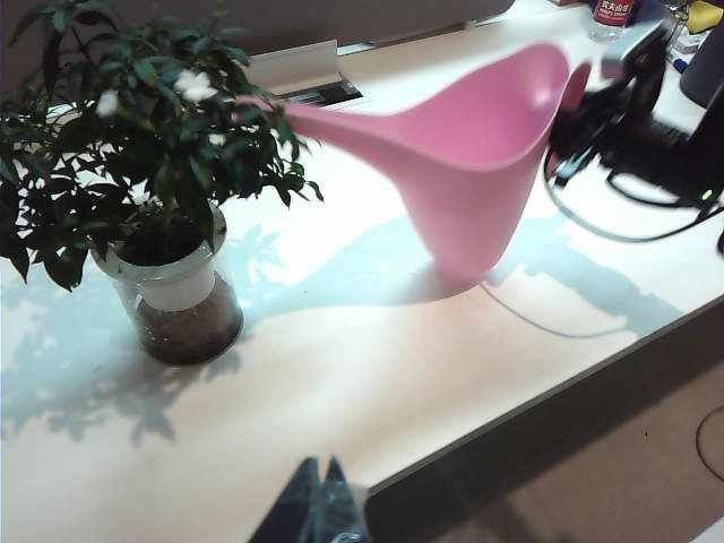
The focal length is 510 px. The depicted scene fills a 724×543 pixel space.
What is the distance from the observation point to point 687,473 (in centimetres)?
113.6

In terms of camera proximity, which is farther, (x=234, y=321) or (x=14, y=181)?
(x=234, y=321)

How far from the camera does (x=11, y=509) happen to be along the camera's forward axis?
422 mm

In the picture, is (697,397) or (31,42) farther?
(697,397)

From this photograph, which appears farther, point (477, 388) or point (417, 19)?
point (417, 19)

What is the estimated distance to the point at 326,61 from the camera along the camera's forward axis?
35.03 inches

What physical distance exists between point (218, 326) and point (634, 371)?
1.152m

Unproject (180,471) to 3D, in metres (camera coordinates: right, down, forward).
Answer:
(-0.167, 0.173, 0.450)

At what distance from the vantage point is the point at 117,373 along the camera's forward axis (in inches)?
19.99

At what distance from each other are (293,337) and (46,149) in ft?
0.958

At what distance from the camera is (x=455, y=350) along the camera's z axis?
54.4 cm

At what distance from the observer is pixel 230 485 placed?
44.4 centimetres

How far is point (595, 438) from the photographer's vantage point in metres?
1.180

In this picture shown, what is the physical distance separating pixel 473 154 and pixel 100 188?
0.327 meters

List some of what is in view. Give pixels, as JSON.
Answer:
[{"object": "can", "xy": [475, 158]}, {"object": "bottle", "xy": [613, 13]}, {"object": "plant", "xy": [171, 192]}]

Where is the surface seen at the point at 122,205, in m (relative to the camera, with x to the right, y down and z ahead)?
(-0.168, -0.046, 0.348)

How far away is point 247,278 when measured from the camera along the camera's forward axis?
0.595 metres

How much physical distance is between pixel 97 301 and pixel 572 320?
52.5 centimetres
